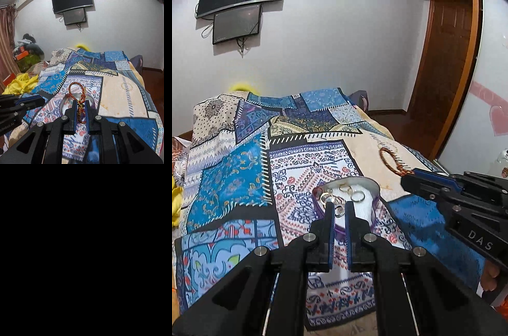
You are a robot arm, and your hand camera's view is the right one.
(1) what depth is the tin at x=358, y=196 at
Solution: 9.3 in or so.
(2) what depth is the patchwork bedspread at x=299, y=160 at
Solution: 12.1 in or so.
(3) what depth is the spot at x=443, y=137 at
Solution: 41.7 in or so.
(4) what depth is the spot at x=272, y=220 at
Solution: 7.6 in or so.
(5) what depth is the spot at x=279, y=296 at
Solution: 1.6 in or so.
(6) what depth is the spot at x=338, y=237 at
Solution: 7.7 in or so.
(7) Give me the depth of the spot at x=259, y=263.
Solution: Approximately 2.2 in.
(8) Which has the larger depth value, the spot at x=352, y=149 or the spot at x=274, y=158?
Solution: The spot at x=352, y=149 is farther.
